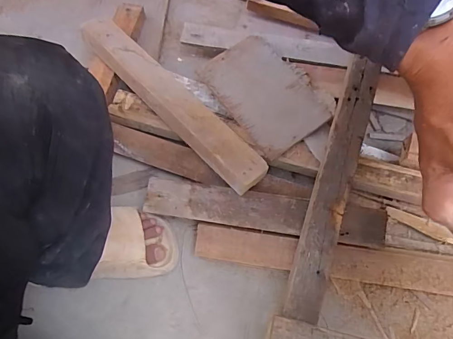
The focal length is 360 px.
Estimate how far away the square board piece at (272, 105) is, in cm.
73.1
